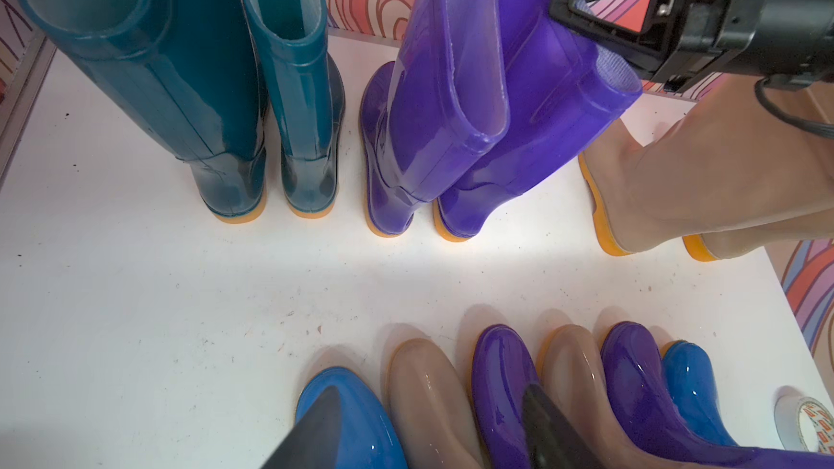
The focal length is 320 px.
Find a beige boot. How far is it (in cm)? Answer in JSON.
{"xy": [734, 171], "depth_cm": 32.6}
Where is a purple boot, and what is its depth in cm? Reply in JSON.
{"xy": [571, 84], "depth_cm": 22.0}
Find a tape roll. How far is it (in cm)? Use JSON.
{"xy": [805, 423], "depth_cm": 47.3}
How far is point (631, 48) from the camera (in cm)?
19.9
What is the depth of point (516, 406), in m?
0.325
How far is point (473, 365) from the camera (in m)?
0.358
